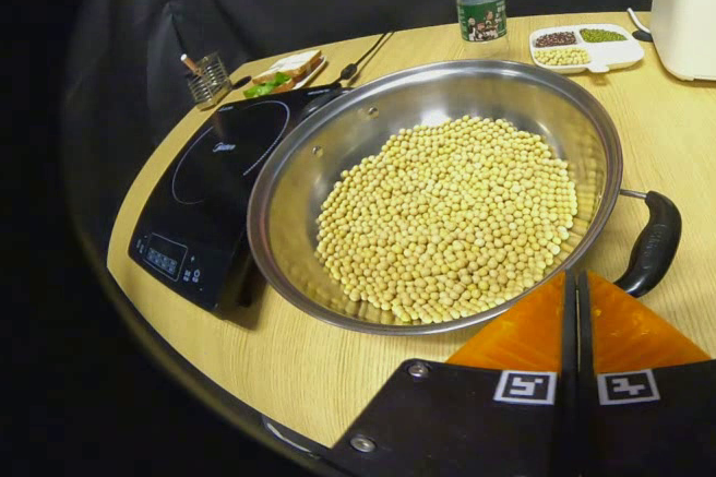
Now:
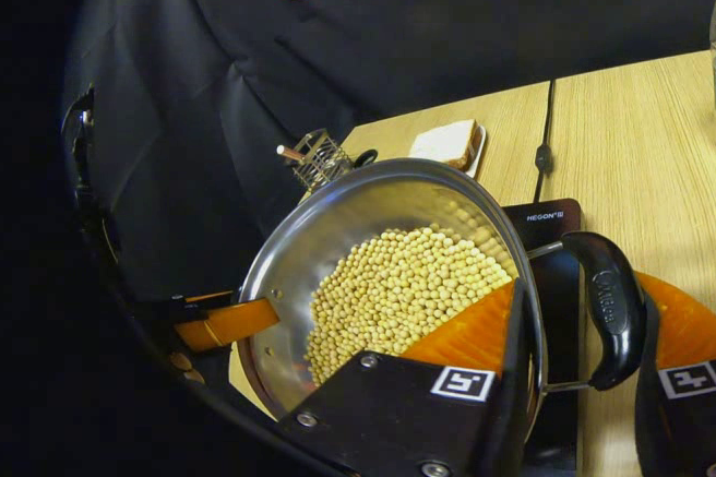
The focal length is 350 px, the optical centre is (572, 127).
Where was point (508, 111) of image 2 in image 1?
[349, 50]
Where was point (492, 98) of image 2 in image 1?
[344, 43]
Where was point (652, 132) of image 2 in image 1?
[429, 62]
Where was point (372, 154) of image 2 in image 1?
[248, 79]
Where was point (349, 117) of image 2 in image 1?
[243, 56]
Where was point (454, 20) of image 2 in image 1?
out of view
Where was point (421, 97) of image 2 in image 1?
[298, 44]
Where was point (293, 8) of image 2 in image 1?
out of view
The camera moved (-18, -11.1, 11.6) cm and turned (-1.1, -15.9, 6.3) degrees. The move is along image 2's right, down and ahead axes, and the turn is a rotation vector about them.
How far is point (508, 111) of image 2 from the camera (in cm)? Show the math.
In image 1: (349, 50)
Lens distortion: too large to triangulate
Depth ≈ 53.7 cm
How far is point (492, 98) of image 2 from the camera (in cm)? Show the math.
In image 1: (344, 43)
Lens distortion: too large to triangulate
Depth ≈ 58.6 cm
